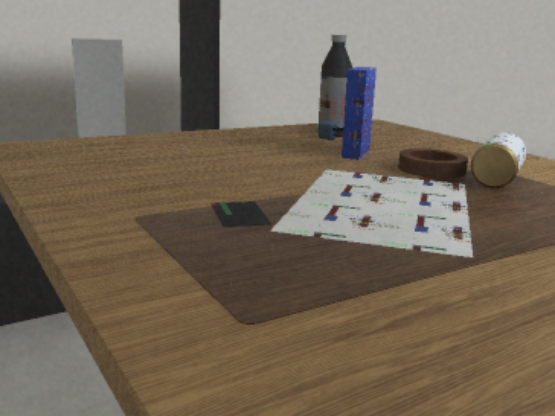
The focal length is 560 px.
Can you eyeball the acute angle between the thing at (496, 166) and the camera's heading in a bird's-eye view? about 28 deg
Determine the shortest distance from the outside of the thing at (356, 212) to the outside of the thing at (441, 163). about 0.02 m
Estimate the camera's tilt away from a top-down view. about 72 deg
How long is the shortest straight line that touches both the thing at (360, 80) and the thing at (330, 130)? about 0.06 m
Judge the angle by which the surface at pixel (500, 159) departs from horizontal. about 89 deg
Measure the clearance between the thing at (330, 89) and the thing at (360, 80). about 0.11 m
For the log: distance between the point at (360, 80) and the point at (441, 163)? about 0.20 m
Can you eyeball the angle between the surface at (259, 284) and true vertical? about 90 deg
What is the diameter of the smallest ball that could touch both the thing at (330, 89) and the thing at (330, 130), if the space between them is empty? about 0.01 m
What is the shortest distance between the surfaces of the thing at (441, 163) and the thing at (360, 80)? about 0.07 m
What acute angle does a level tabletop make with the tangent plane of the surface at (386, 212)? about 0 deg
